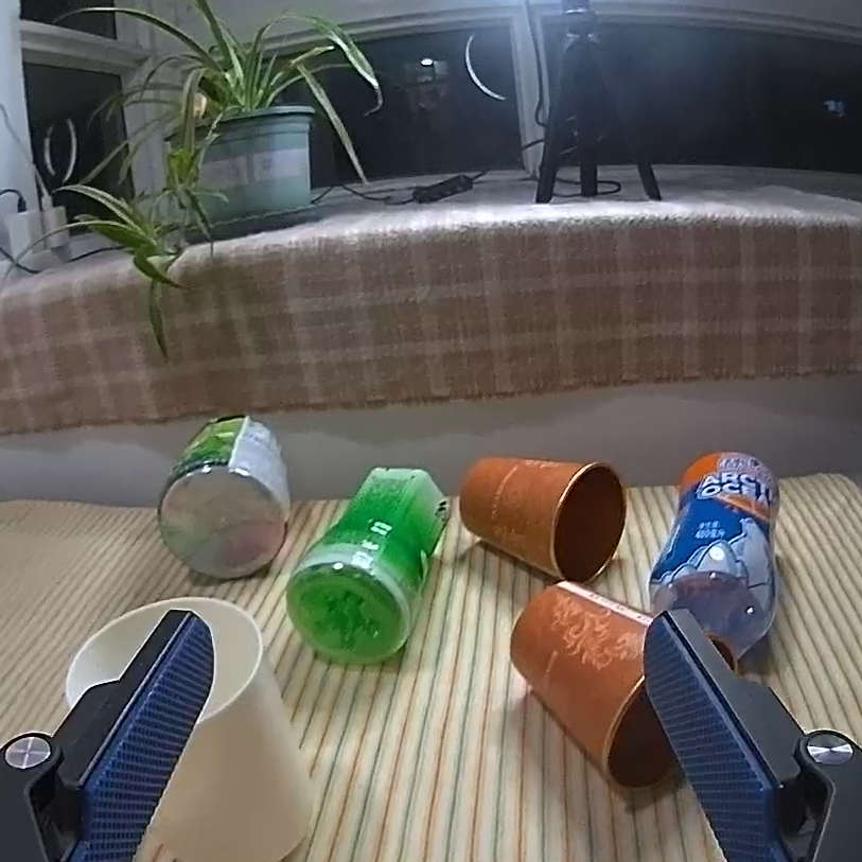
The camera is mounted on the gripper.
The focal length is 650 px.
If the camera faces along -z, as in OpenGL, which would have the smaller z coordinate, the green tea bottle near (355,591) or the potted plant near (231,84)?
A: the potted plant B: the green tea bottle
A: the potted plant
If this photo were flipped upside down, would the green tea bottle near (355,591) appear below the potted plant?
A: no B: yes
A: no
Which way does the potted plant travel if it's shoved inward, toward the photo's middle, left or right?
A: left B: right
B: right
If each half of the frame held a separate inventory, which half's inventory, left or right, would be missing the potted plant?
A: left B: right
B: right
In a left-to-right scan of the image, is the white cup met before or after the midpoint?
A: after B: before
B: before
